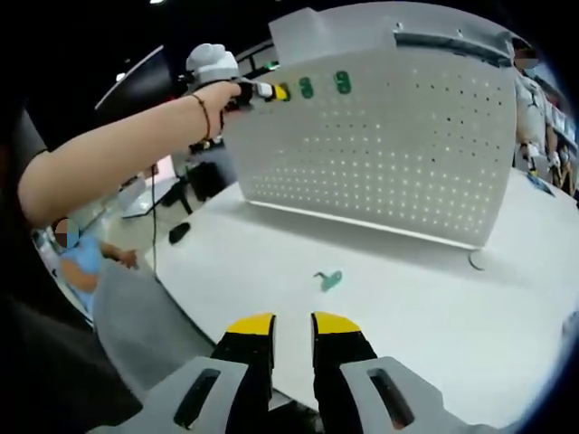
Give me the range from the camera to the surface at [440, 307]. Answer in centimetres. 22.5 cm
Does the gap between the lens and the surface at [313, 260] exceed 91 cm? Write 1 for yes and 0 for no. 0
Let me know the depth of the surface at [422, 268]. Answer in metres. 0.299 m
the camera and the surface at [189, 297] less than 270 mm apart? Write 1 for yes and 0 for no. 0
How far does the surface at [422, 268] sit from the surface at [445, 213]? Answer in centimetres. 11.8 cm
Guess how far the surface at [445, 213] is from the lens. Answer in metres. 0.291 m
